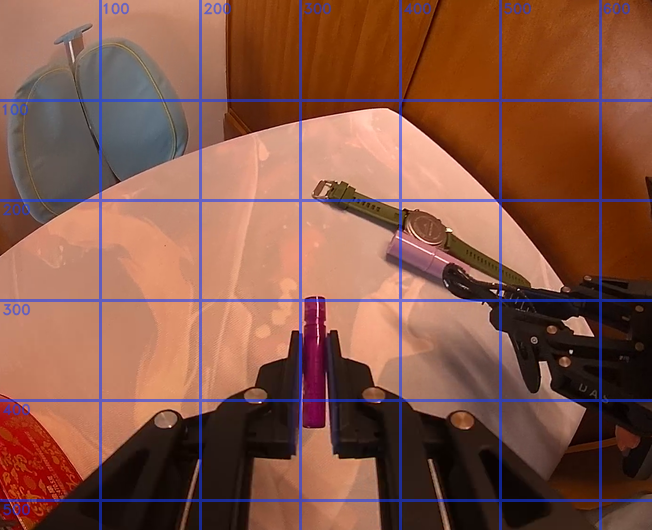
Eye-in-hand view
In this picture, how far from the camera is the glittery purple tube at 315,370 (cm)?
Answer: I'd say 10.8 cm.
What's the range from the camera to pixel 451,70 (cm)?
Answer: It's roughly 31.4 cm from the lens.
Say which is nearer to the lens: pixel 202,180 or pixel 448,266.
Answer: Pixel 448,266 is nearer the lens.
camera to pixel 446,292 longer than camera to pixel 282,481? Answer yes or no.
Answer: yes
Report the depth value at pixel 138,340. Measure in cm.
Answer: I'd estimate 17.2 cm.
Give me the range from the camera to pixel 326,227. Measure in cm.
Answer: I'd say 25.2 cm.
